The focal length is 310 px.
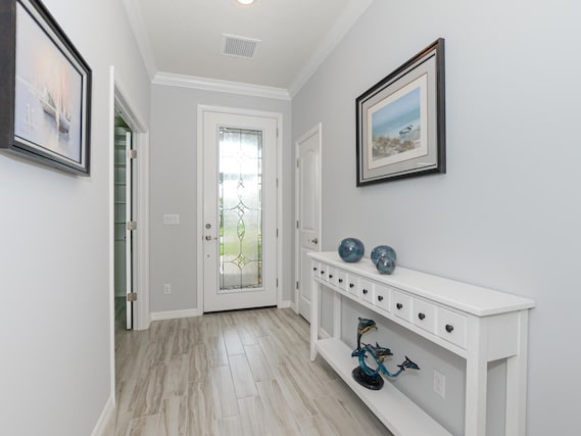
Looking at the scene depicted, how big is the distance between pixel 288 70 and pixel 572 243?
3001 mm

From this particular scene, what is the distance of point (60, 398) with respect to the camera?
1.22m

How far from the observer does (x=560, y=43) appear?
1.00 meters

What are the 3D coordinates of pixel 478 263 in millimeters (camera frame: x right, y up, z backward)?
(794, -194, -1286)

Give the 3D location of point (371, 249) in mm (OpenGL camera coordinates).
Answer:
(555, -218, -2101)

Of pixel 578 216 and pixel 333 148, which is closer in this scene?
pixel 578 216

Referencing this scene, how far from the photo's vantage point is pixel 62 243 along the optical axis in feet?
4.10

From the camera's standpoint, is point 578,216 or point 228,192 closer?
point 578,216

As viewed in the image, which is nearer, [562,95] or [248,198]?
[562,95]

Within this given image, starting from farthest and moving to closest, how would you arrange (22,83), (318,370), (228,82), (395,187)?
(228,82)
(318,370)
(395,187)
(22,83)

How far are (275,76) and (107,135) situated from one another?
2.13m

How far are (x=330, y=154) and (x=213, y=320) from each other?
218 centimetres

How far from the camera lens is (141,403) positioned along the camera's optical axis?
1.91 metres

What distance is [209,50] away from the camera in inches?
114

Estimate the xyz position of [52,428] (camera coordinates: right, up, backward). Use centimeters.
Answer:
(-88, -78, -115)

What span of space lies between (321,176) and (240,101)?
1541 millimetres

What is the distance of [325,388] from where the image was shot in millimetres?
2054

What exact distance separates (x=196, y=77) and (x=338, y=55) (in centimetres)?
170

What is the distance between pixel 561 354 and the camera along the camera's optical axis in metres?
1.01

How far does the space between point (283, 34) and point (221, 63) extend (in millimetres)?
827

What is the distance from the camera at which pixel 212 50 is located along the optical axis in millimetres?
2888

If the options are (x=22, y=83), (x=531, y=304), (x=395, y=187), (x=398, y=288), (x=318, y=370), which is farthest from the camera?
(x=318, y=370)

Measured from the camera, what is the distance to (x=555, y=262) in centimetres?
101
